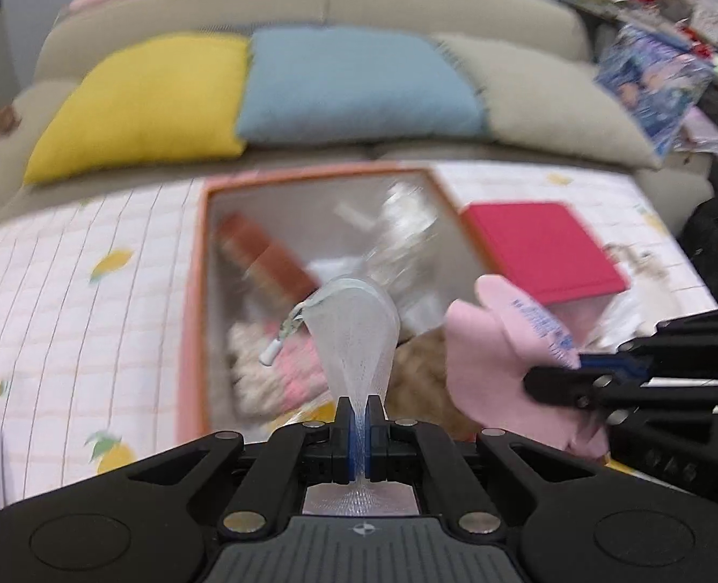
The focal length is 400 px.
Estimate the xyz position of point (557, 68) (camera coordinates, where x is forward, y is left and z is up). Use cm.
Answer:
(75.4, -46.2, 53.2)

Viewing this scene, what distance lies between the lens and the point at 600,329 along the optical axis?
371mm

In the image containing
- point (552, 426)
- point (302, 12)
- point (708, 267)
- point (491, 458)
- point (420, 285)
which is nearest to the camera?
point (491, 458)

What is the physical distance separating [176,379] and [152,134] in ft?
1.354

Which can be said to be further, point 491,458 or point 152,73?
point 152,73

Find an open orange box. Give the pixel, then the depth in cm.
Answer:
(196,296), 25.6 cm

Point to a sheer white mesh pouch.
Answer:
[357, 328]

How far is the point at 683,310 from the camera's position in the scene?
0.436 metres

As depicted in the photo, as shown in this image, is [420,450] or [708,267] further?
[708,267]

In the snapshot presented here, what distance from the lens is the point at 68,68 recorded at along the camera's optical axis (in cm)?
89.3

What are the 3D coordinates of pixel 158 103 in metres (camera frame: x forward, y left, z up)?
(0.549, 0.329, 0.313)

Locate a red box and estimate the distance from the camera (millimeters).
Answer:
(544,253), 302 millimeters

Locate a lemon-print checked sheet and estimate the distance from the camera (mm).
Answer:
[67,285], 407 mm

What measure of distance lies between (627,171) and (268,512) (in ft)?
3.192

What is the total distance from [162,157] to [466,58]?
2.029 ft

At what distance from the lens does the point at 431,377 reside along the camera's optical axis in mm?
279

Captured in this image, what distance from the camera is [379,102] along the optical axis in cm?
58.8

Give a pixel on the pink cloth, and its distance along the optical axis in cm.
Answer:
(491, 349), 18.9 cm

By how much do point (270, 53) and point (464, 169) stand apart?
42.3 cm

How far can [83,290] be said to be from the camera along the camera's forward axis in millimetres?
403

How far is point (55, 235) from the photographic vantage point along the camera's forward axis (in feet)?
1.527

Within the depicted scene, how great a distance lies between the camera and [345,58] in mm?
641
